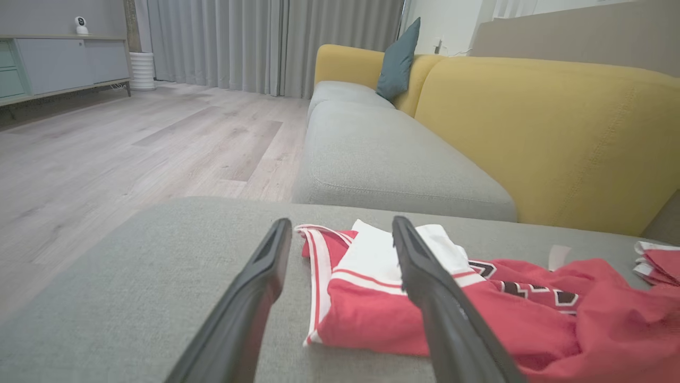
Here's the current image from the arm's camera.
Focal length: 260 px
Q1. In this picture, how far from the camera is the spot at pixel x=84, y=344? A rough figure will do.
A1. Roughly 0.2 meters

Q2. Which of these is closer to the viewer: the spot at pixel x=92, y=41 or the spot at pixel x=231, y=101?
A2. The spot at pixel x=92, y=41

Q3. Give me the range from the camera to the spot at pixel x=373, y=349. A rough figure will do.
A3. Roughly 0.2 meters

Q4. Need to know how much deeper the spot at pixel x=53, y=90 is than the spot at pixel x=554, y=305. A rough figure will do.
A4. Roughly 1.3 meters

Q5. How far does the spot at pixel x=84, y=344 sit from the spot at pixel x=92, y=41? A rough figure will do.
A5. Roughly 2.7 meters

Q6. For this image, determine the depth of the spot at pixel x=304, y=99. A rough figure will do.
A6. Roughly 3.4 meters

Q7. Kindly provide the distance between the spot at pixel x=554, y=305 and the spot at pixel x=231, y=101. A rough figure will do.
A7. Roughly 3.0 meters

